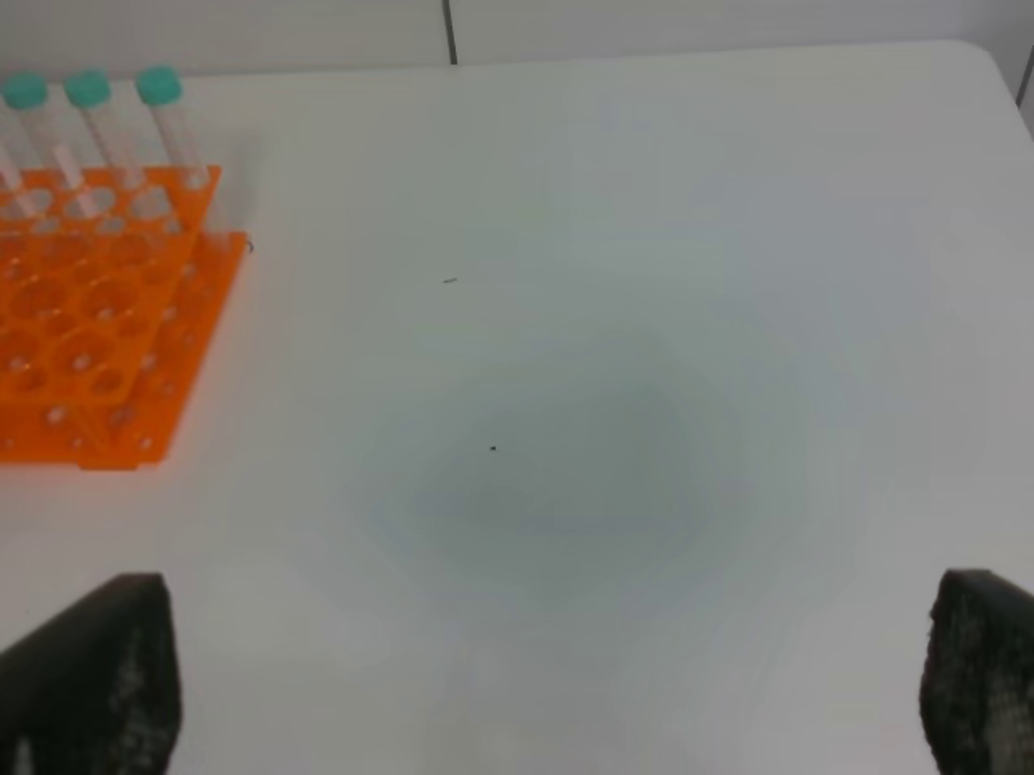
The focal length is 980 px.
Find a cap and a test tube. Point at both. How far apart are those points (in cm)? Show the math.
Cap: at (159, 87), depth: about 41.3 cm
Test tube: at (88, 89), depth: about 41.2 cm
Offset across the image: about 2.9 cm
Depth offset = 41.3 - 41.2 = 0.1 cm
Distance = sqrt(offset across the image^2 + depth offset^2) = sqrt(2.9^2 + 0.1^2) = 2.9 cm
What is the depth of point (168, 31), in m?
0.57
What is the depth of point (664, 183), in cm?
50.5
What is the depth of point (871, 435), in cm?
39.7
